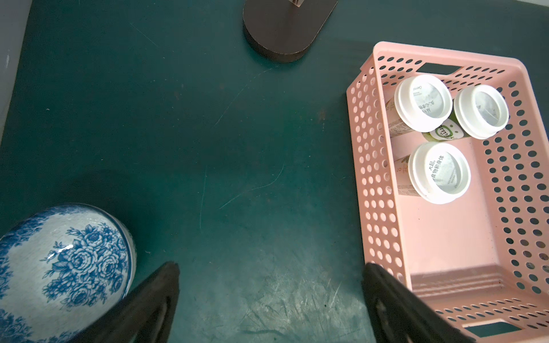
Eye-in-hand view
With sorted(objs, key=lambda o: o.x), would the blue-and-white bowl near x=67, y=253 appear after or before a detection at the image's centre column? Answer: Before
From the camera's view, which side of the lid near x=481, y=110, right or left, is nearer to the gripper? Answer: Left
